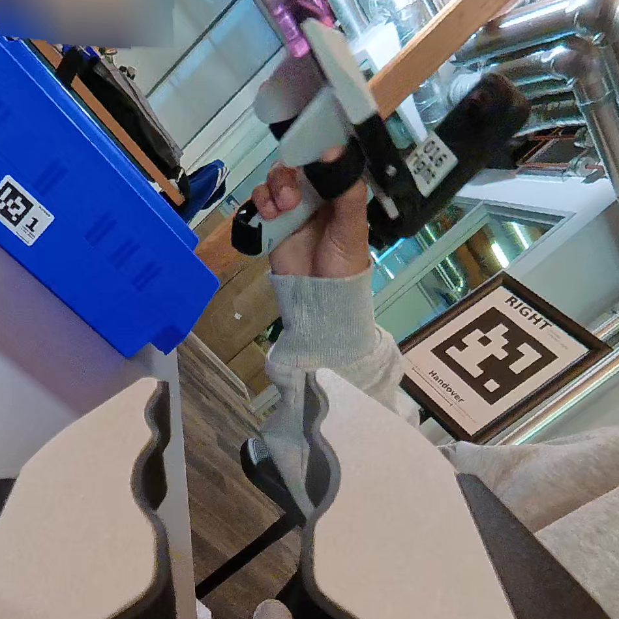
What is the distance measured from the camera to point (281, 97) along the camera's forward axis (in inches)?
14.45

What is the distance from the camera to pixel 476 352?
1004mm

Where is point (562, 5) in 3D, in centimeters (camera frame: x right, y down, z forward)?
(102.6, -121.0, 268.1)

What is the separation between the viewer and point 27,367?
0.281 metres

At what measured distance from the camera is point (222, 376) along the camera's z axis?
14.620ft

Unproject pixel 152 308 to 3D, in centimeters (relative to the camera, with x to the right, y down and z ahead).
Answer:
(-12.7, 0.2, 41.8)

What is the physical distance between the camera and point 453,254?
497.9 centimetres

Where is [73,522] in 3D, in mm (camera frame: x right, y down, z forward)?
(-37, 33, 74)

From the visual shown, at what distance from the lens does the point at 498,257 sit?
4.722 metres

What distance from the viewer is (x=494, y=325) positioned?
3.405ft

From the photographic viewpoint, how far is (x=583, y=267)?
11.233 ft

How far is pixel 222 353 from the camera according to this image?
15.821 ft
